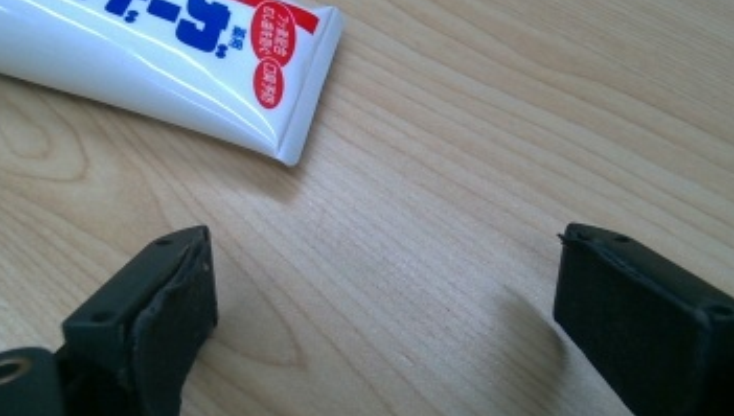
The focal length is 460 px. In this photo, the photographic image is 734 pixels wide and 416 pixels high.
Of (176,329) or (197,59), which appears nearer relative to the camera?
(176,329)

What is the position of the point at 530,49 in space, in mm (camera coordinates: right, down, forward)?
(56, -55, 160)

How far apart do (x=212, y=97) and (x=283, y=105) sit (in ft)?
0.059

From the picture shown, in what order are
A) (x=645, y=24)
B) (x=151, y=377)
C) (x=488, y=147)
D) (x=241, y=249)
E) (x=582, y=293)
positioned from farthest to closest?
(x=645, y=24) > (x=488, y=147) > (x=241, y=249) > (x=582, y=293) > (x=151, y=377)

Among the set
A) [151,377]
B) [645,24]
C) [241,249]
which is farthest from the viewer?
[645,24]

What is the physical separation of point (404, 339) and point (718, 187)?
0.345ft

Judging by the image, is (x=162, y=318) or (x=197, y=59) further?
(x=197, y=59)

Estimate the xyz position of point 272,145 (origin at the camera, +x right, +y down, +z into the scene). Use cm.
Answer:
(-2.4, -1.6, 11.3)

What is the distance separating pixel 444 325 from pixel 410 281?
0.013m

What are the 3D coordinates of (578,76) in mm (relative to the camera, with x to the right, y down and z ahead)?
(70, -44, 155)

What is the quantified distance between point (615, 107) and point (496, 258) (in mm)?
72

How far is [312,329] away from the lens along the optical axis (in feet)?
0.337

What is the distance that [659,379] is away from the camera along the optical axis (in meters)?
0.069

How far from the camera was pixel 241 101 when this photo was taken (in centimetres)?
11.4

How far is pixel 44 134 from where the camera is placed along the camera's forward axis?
12.4 cm

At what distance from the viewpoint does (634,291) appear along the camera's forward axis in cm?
7.2

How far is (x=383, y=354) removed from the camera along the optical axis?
0.101m

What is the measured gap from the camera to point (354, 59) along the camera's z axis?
15.0cm

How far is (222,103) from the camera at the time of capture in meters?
0.114

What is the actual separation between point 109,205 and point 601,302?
114mm

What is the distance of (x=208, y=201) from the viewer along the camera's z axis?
0.385ft

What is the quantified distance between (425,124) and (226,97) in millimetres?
58
